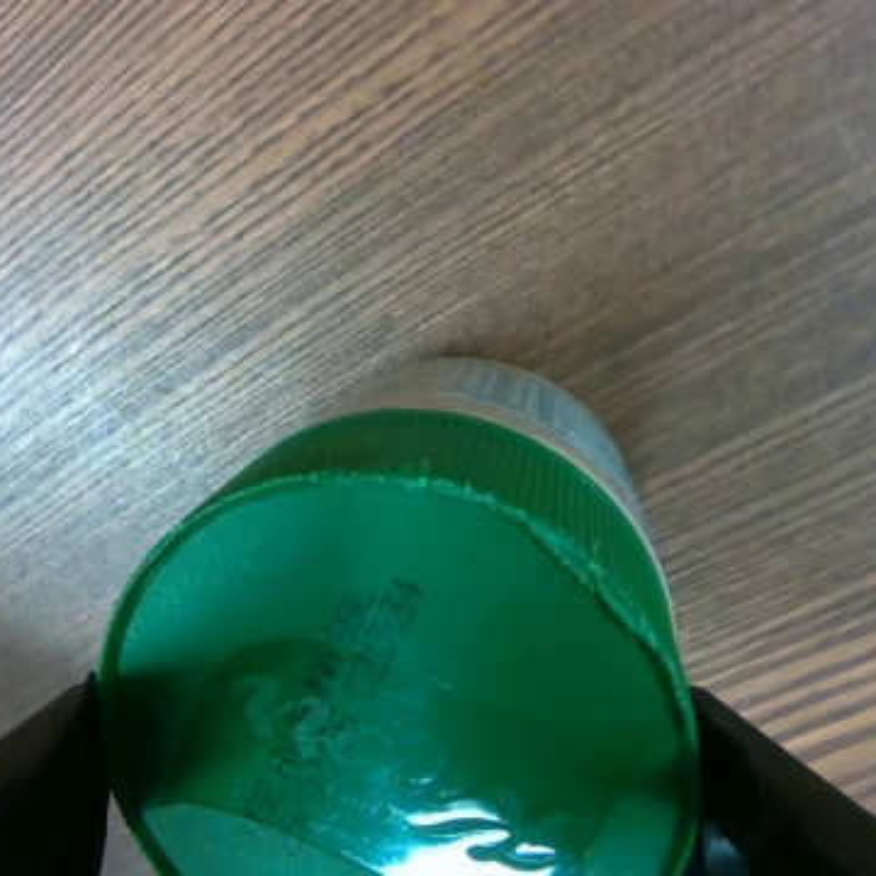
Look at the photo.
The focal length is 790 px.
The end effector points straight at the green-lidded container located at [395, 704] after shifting 0.1 centimetres to the right and 1.2 centimetres up.
